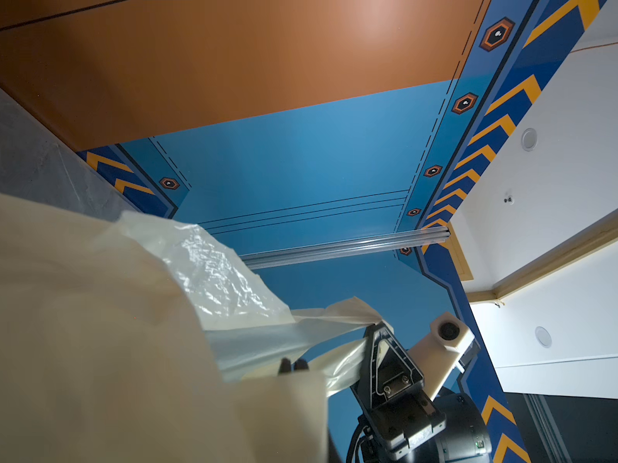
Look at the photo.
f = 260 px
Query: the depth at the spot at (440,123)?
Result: 56.9 centimetres
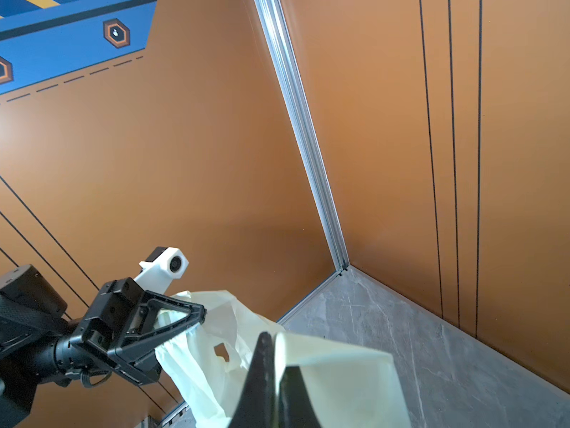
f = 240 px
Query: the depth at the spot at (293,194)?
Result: 74.4 centimetres
